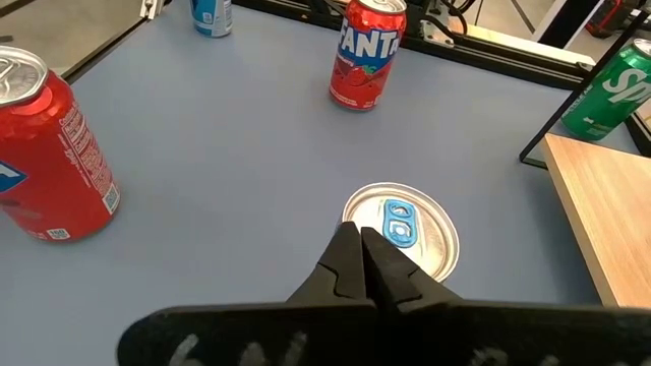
> If the picture were mirrored vertically, on which side of the red can near (59,193) would the silver can near (390,207) show up, left or right?
Right.
> Would the red can near (59,193) need a longer hook than the blue can near (209,19) to pull it in to the camera?
No.
> Moving sideways, through which edge could the blue can near (209,19) leave the frame after the shorter trip: right or left?
Left.
> Turned a quarter turn counterclockwise, would the silver can near (390,207) sit above the blue can near (209,19) in the picture?
Yes.
> If this photo were flipped top-to-bottom, on which side would the red can near (59,193) appear, right or left?
Left.
